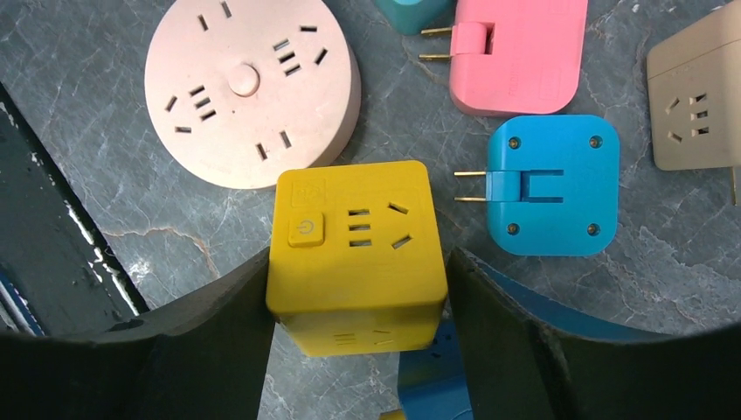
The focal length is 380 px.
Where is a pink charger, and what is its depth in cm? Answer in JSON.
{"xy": [518, 38], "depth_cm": 17.0}
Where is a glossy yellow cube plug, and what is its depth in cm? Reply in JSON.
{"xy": [358, 286], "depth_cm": 11.9}
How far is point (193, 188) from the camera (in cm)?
21.0
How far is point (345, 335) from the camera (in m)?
0.138
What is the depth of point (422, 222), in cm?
12.7
